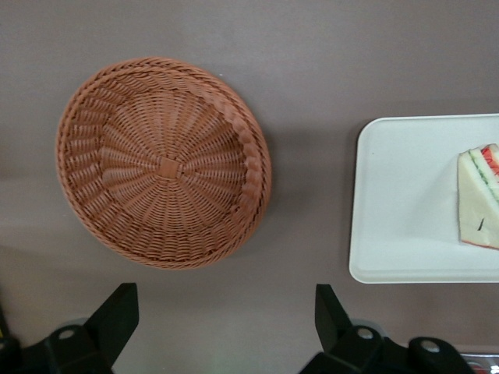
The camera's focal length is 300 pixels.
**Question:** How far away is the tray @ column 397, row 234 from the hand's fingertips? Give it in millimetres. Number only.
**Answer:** 390

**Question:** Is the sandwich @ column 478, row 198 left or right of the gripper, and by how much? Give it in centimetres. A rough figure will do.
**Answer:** 32 right

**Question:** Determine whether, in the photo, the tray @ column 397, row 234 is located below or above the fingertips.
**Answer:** above

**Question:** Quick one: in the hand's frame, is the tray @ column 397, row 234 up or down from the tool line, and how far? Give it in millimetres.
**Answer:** 65 down

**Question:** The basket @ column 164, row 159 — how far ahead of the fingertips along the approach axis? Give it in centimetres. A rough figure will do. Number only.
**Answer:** 29

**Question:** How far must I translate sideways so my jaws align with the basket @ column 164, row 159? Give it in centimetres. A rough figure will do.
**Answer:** 11 left

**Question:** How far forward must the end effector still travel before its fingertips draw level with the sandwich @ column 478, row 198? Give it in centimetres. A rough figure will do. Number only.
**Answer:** 25

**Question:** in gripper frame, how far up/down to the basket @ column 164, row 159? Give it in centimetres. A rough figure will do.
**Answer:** 5 up

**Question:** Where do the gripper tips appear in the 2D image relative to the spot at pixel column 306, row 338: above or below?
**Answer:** above

